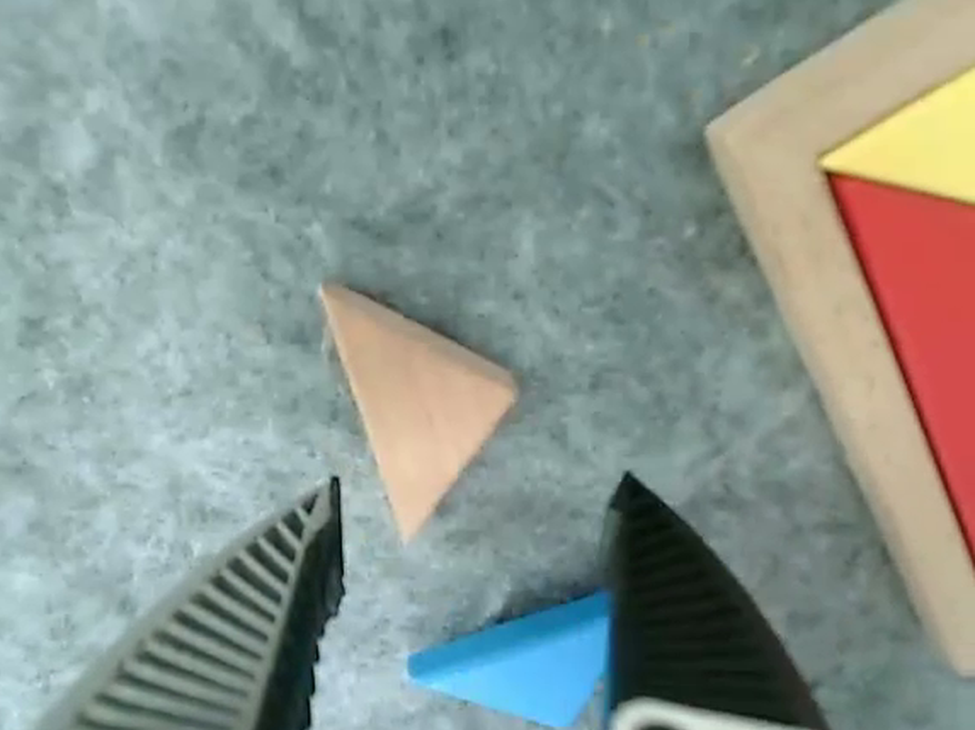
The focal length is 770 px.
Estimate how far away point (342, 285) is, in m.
0.119
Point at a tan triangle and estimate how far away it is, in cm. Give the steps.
Location: (433, 400)
Opposite edges: (361, 414), (499, 366)
Span in the image = sqrt((499 - 361)^2 + (414 - 366)^2) = 146 px
Actual span: about 2.3 cm
Distance from the camera = focal length * actual span / span in the image = 770 * 2.3 / 146 = 12.1 cm
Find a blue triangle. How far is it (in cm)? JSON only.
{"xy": [535, 667], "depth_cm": 14.4}
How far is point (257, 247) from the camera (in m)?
0.116
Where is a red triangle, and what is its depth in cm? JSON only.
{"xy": [912, 237], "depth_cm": 11.0}
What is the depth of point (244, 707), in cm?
8.1
